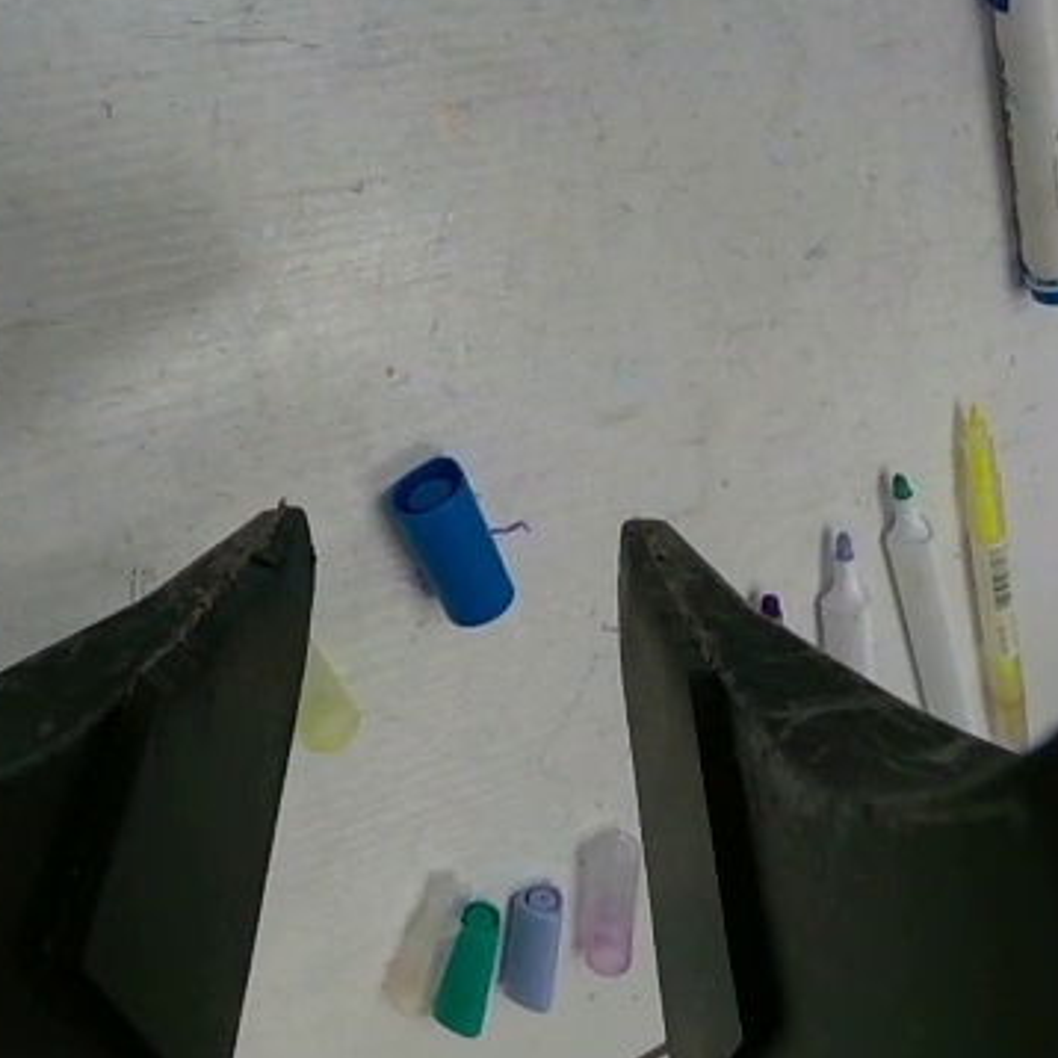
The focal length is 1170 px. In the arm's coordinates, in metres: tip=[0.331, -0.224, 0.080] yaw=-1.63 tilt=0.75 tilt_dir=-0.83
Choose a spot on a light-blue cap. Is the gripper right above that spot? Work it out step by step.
Light-blue cap: at (530, 950)
Spot straight below the gripper: (265, 394)
Gap right in the picture ≈ 0.053 m
Gap up in the picture ≈ -0.155 m
Picture right, in the arm's axes = (cos(yaw), sin(yaw)) = (cos(-1.63), sin(-1.63)) = (-0.059, -0.998)
Picture up, in the arm's axes = (-sin(yaw), cos(yaw)) = (0.998, -0.059)
Move = gap right × picture right + gap up × picture up = 0.053 × (-0.059, -0.998) + (-0.155) × (0.998, -0.059) = (-0.158, -0.044) m
Goal = tip + move = (0.331, -0.224) + (-0.158, -0.044) = (0.173, -0.268) m
Length of the move = √((-0.158)² + (-0.044)²) = 0.164 m
Lined up (within 0.02 m)? 0.164 ≥ 0.02, so no
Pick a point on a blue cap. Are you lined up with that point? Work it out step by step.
Blue cap: at (450, 539)
Spot straight below the gripper: (265, 394)
Gap right in the picture ≈ 0.028 m
Gap up in the picture ≈ -0.030 m
Picture right, in the arm's axes = (cos(yaw), sin(yaw)) = (cos(-1.63), sin(-1.63)) = (-0.059, -0.998)
Picture up, in the arm's axes = (-sin(yaw), cos(yaw)) = (0.998, -0.059)
Move = gap right × picture right + gap up × picture up = 0.028 × (-0.059, -0.998) + (-0.030) × (0.998, -0.059) = (-0.032, -0.026) m
Goal = tip + move = (0.331, -0.224) + (-0.032, -0.026) = (0.299, -0.250) m
Length of the move = √((-0.032)² + (-0.026)²) = 0.041 m
Lined up (within 0.02 m)? 0.041 ≥ 0.02, so no
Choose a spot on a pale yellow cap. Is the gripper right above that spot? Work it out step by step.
Pale yellow cap: at (332, 707)
Spot straight below the gripper: (265, 394)
Gap right in the picture ≈ 0.007 m
Gap up in the picture ≈ -0.066 m
Picture right, in the arm's axes = (cos(yaw), sin(yaw)) = (cos(-1.63), sin(-1.63)) = (-0.059, -0.998)
Picture up, in the arm's axes = (-sin(yaw), cos(yaw)) = (0.998, -0.059)
Move = gap right × picture right + gap up × picture up = 0.007 × (-0.059, -0.998) + (-0.066) × (0.998, -0.059) = (-0.066, -0.003) m
Goal = tip + move = (0.331, -0.224) + (-0.066, -0.003) = (0.265, -0.227) m
Length of the move = √((-0.066)² + (-0.003)²) = 0.066 m
Lined up (within 0.02 m)? 0.066 ≥ 0.02, so no
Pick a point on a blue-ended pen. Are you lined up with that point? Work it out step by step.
Blue-ended pen: at (1024, 4)
Spot straight below the gripper: (265, 394)
Gap right in the picture ≈ 0.173 m
Gap up in the picture ≈ 0.060 m
Picture right, in the arm's axes = (cos(yaw), sin(yaw)) = (cos(-1.63), sin(-1.63)) = (-0.059, -0.998)
Picture up, in the arm's axes = (-sin(yaw), cos(yaw)) = (0.998, -0.059)
Move = gap right × picture right + gap up × picture up = 0.173 × (-0.059, -0.998) + 0.060 × (0.998, -0.059) = (0.050, -0.176) m
Goal = tip + move = (0.331, -0.224) + (0.050, -0.176) = (0.381, -0.400) m
Length of the move = √(0.050² + (-0.176)²) = 0.183 m
Lined up (within 0.02 m)? 0.183 ≥ 0.02, so no
